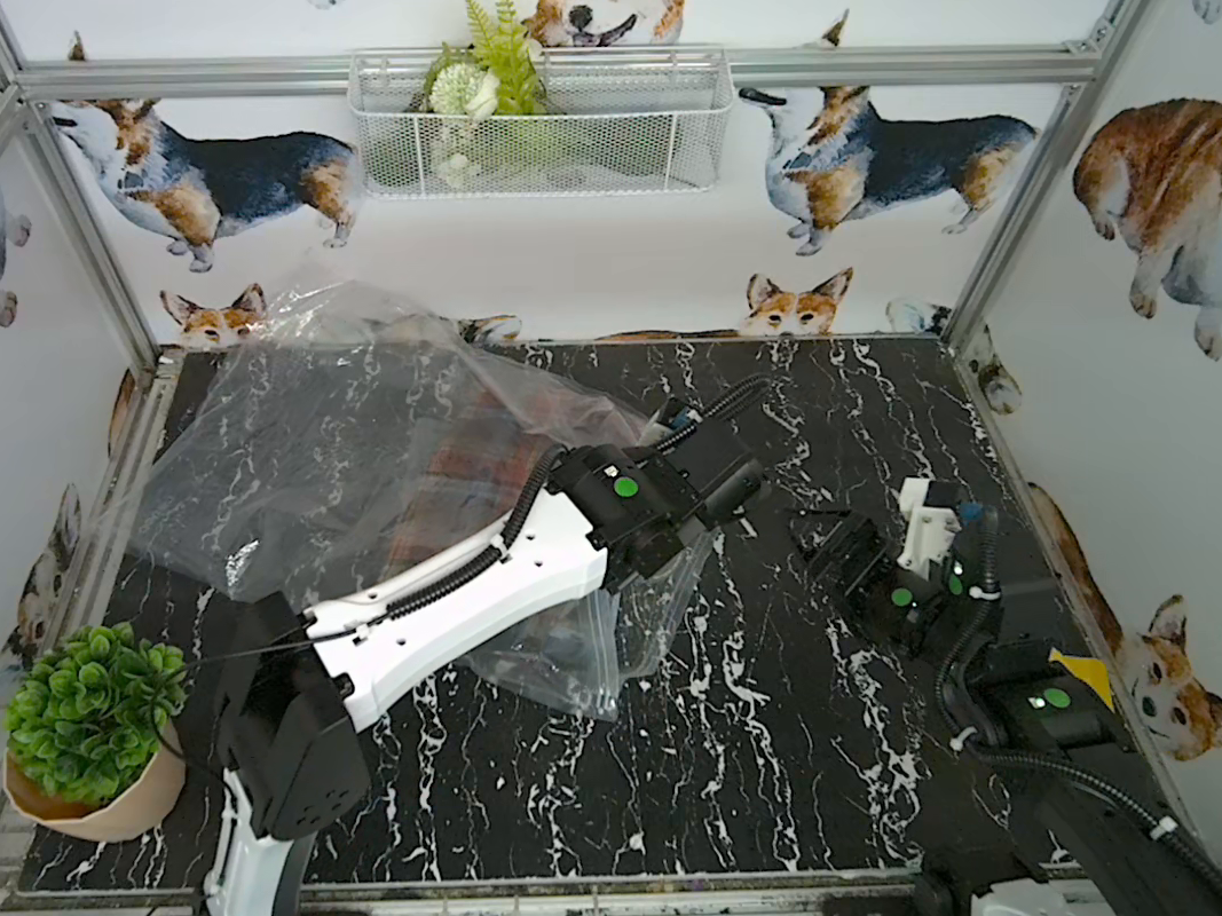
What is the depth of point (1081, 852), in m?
0.532
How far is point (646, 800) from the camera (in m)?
0.842
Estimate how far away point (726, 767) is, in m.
0.859
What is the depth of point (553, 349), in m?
1.244
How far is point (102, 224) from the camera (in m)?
1.101
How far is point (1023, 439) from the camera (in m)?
1.163
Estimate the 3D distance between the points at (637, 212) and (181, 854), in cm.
88.6
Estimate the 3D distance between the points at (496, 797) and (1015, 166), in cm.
96.9
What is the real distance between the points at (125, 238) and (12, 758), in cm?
64.9
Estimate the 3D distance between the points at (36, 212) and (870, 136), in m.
1.006
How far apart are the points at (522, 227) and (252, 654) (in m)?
0.767
